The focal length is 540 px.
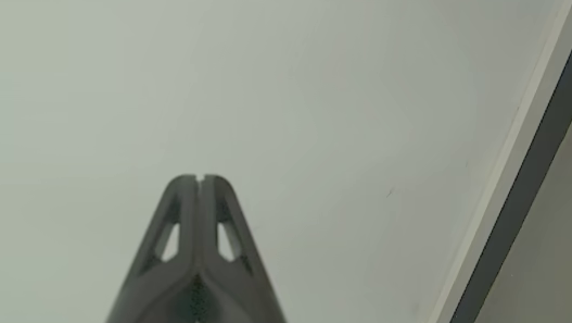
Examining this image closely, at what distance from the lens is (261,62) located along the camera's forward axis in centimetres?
57.4

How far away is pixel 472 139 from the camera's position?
2.217 ft

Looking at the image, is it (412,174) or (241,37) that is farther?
(412,174)

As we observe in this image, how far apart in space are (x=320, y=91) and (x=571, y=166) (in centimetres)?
32.6

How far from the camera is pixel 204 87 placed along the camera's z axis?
57.5 cm

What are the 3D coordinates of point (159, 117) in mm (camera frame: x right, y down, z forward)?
(-147, -49, 583)

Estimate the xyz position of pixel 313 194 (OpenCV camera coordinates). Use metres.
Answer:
(0.029, 0.041, 0.673)

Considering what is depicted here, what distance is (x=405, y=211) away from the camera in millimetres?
714

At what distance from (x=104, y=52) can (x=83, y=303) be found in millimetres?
365

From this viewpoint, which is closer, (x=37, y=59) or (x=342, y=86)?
(x=37, y=59)

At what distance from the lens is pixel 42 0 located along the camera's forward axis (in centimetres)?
49.7

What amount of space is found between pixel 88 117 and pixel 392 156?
36.4 cm

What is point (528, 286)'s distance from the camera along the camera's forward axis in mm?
744

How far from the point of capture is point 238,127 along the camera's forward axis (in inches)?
23.90

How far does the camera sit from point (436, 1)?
0.580 m

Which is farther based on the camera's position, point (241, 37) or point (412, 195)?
point (412, 195)

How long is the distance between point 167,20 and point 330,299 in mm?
454

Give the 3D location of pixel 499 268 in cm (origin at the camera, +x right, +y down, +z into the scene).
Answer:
(29.2, 14.9, 79.0)

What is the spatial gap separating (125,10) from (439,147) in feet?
1.319

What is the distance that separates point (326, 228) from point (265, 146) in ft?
0.496

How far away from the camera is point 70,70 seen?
0.536 metres
